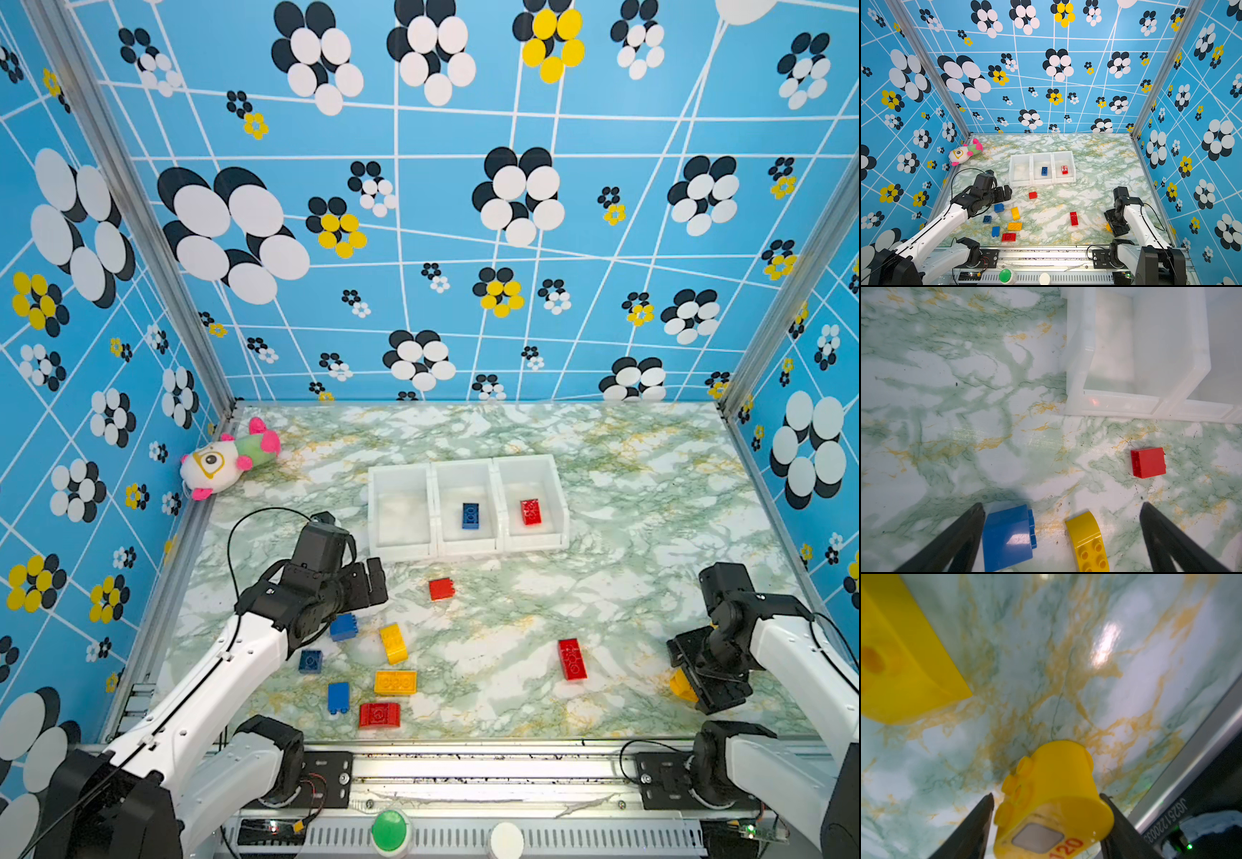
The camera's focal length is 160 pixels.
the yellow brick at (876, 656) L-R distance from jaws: left 4.8 cm
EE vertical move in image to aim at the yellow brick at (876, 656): up
